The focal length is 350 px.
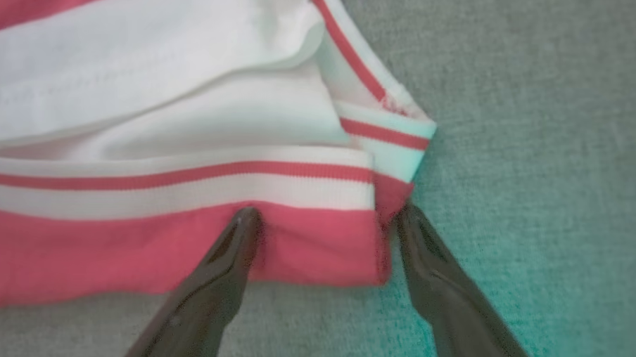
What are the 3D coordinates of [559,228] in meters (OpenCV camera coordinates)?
(0.067, 0.014, 0.094)

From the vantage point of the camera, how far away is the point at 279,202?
96 millimetres

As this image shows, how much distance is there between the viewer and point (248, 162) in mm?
98

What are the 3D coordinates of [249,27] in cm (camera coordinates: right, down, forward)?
(-1.8, -4.0, 9.2)

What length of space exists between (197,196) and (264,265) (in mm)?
28

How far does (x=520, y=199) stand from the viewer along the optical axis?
96 millimetres

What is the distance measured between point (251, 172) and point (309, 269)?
3.2 cm

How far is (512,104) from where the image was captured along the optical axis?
0.323ft

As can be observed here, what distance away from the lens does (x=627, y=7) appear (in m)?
0.097

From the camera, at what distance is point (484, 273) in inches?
3.77

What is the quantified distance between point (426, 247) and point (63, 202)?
0.333 feet

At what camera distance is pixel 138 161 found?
0.098 m

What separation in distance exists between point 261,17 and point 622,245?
116 mm

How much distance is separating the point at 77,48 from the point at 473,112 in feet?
0.377

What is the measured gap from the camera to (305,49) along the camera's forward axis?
9.2 centimetres

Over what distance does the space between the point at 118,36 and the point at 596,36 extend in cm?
13.7

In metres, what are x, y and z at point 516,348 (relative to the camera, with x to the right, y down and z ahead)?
(0.036, 0.031, 0.061)

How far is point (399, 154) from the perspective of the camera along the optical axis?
0.095 meters
